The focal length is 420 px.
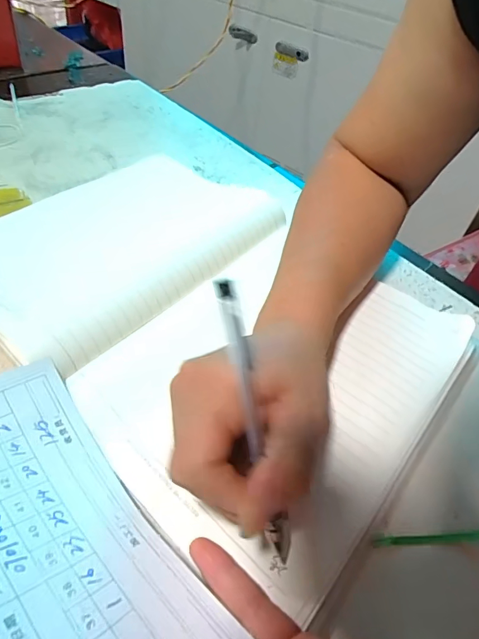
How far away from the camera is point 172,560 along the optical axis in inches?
8.31

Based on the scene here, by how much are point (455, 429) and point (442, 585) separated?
9.1cm

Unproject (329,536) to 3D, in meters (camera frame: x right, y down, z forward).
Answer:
(0.046, 0.111, 0.230)

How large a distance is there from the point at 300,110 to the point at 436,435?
1162mm

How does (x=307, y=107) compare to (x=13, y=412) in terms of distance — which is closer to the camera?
(x=13, y=412)

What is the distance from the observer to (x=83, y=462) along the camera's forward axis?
0.233 m

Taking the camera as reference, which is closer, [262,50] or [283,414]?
[283,414]

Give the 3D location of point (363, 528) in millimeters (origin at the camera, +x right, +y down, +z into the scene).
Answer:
(65, 109, 234)

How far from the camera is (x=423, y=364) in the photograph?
31.0 cm

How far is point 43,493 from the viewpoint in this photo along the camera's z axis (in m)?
0.210

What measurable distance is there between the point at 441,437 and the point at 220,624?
171 millimetres

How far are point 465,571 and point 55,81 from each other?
2.417 ft

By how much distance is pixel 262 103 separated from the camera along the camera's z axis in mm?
1204

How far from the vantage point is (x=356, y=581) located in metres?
0.226

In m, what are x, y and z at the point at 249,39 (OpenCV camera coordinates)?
(0.029, -0.820, 1.169)

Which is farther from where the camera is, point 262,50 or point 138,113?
point 262,50

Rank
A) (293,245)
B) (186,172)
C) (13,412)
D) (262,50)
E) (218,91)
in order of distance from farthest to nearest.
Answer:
(218,91) > (262,50) > (186,172) > (293,245) > (13,412)

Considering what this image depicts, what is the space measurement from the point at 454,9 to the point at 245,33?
1158 millimetres

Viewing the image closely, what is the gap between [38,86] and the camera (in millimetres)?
593

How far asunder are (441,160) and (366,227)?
0.079 metres

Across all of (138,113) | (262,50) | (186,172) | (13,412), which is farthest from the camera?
(262,50)

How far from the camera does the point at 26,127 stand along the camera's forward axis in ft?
1.600

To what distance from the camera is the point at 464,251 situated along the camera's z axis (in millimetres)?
868
